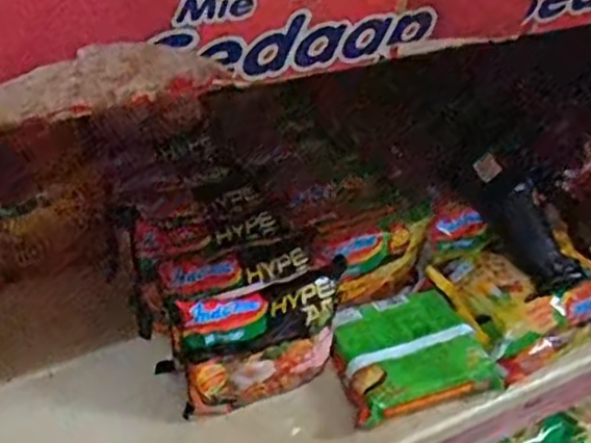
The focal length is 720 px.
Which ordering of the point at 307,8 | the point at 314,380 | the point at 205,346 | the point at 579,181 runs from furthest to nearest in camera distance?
the point at 579,181, the point at 314,380, the point at 205,346, the point at 307,8

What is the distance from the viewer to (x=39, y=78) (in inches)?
8.48

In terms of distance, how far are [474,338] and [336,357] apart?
4.57 inches

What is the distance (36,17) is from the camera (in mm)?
205

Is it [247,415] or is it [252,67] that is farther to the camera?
[247,415]

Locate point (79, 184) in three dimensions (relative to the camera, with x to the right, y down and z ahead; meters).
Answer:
(-0.190, -0.033, 0.628)

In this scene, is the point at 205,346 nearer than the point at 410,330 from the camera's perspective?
Yes

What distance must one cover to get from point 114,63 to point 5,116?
0.037 meters

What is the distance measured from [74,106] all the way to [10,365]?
49.2 cm

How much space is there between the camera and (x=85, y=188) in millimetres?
632

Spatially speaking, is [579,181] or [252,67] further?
[579,181]

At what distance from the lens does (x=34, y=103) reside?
22.0 cm

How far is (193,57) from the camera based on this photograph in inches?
9.33

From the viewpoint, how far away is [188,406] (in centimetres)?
55.8

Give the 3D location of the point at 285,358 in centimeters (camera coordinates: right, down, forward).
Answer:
(-0.8, 10.4, 55.1)

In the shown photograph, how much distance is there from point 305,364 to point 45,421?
0.203 metres

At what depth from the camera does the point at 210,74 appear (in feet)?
0.807

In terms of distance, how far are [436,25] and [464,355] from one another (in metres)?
0.366

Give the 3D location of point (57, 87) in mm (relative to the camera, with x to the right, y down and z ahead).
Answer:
(-74, -41, 220)

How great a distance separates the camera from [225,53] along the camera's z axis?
0.243 meters

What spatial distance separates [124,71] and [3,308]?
49.0cm

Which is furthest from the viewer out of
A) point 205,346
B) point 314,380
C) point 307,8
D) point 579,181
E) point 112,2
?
point 579,181

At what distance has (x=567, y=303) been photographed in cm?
61.1
